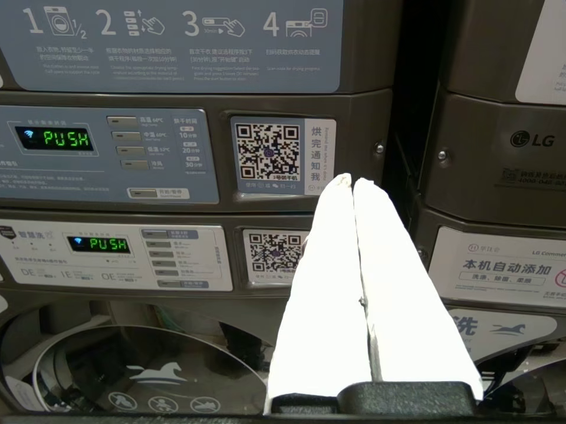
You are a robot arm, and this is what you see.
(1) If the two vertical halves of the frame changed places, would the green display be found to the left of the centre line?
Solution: no
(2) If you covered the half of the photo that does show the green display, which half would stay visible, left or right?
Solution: right
